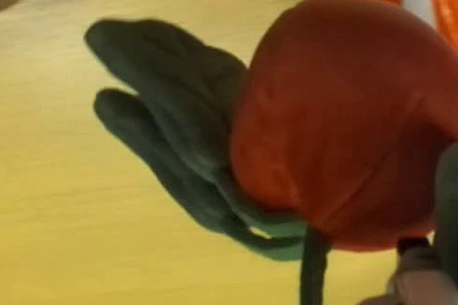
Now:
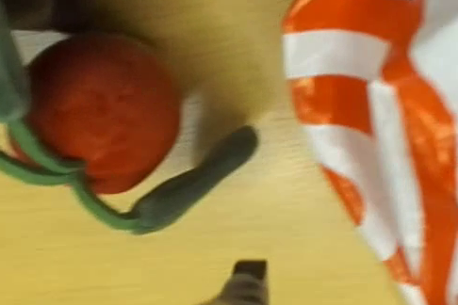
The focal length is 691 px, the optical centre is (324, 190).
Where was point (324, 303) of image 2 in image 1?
hidden
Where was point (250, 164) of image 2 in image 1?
hidden
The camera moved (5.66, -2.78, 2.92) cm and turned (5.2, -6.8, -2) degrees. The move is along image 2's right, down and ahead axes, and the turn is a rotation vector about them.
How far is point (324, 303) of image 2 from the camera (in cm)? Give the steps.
Same point in image 1: hidden, so can't triangulate
Depth by eye ≈ 48.7 cm
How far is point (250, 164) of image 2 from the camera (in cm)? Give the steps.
Same point in image 1: hidden, so can't triangulate
Depth by eye ≈ 40.6 cm
